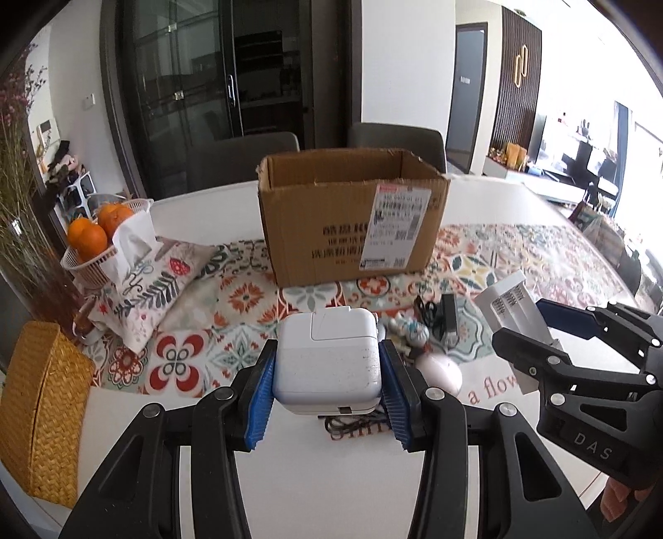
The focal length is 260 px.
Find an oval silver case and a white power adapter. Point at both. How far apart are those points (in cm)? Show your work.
Oval silver case: at (440, 368), depth ≈ 24.2 cm
White power adapter: at (327, 365), depth ≈ 9.7 cm
Gap in the image plane ≈ 13.3 cm
Depth gap = 24.2 − 9.7 = 14.5 cm
Distance = √(gap in the image plane² + depth gap²) = √(13.3² + 14.5²) = 19.7 cm
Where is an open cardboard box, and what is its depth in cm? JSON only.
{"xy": [352, 219], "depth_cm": 30.5}
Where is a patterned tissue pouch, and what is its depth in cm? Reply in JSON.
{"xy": [144, 287], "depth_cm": 29.3}
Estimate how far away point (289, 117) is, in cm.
278.2
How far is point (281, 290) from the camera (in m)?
0.36
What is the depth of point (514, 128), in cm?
193.2
